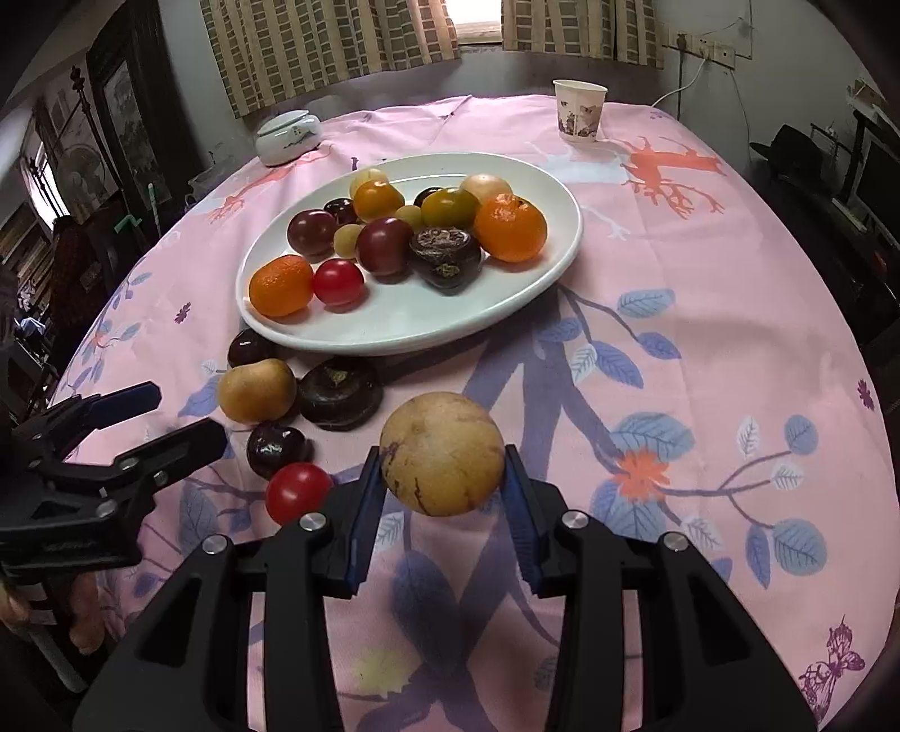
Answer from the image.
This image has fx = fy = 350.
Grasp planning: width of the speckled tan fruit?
Around 3.8 centimetres.

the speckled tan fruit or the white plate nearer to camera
The speckled tan fruit.

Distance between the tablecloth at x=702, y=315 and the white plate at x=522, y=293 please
Around 12.2 centimetres.

